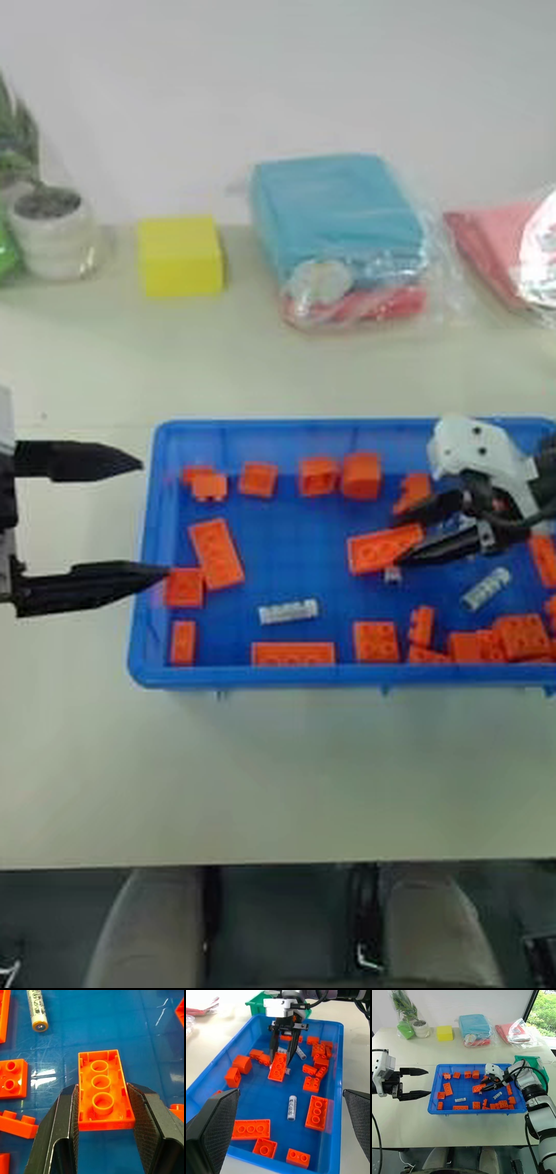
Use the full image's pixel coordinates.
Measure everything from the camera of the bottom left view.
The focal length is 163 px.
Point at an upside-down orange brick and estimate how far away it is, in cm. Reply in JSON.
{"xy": [104, 1090], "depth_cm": 9.6}
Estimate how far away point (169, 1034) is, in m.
0.139
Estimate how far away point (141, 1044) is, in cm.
13.9
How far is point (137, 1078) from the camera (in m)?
0.129
